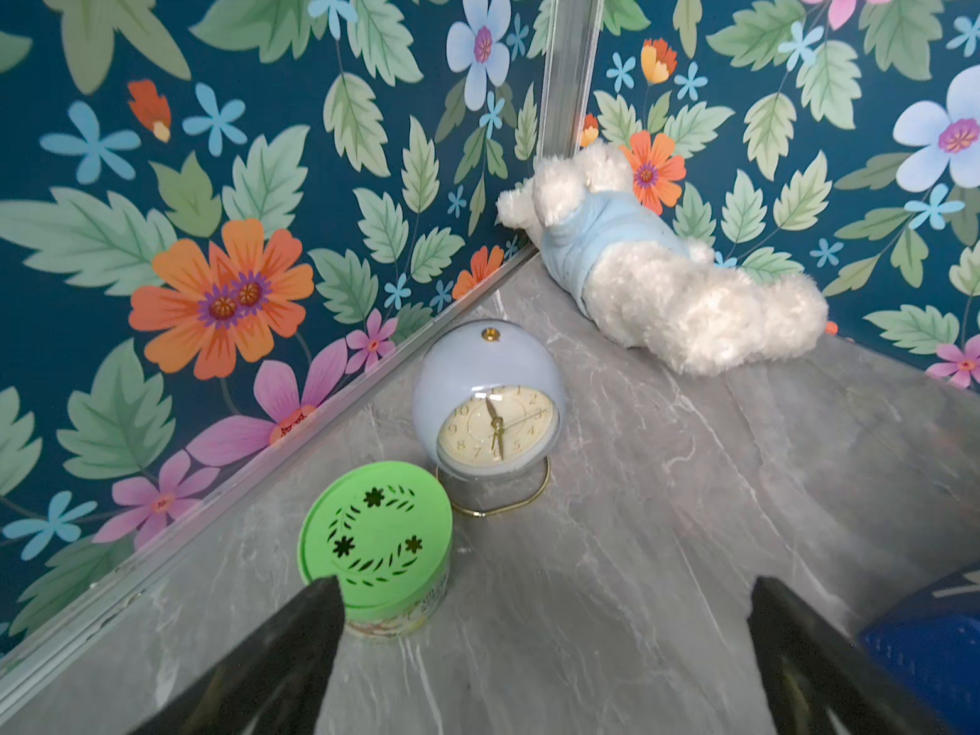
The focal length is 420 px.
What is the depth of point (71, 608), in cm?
20.9
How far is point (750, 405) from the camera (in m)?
0.353
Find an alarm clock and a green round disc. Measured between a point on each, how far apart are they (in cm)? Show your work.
Alarm clock: pixel (491, 387), depth ≈ 22.5 cm
Green round disc: pixel (378, 521), depth ≈ 20.2 cm
Offset in the image plane ≈ 7.7 cm
Depth offset = 22.5 - 20.2 = 2.3 cm
Distance = √(offset in the image plane² + depth offset²) = √(7.7² + 2.3²) = 8.0 cm
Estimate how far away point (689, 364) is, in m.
0.260
